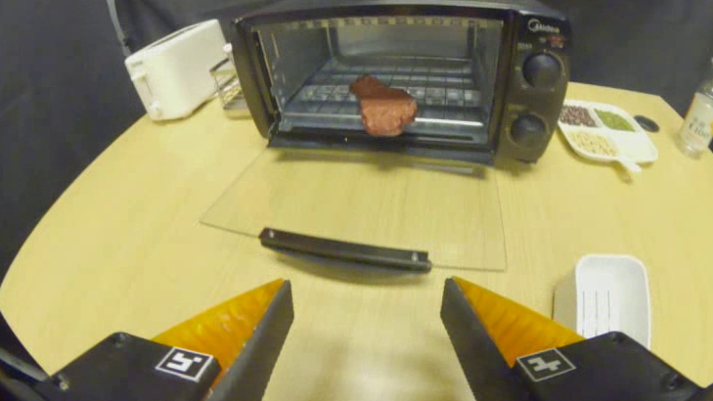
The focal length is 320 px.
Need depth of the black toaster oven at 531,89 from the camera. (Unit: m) About 0.246 meters.
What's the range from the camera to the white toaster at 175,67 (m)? About 0.451 meters.
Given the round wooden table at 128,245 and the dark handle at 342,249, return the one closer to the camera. The dark handle.
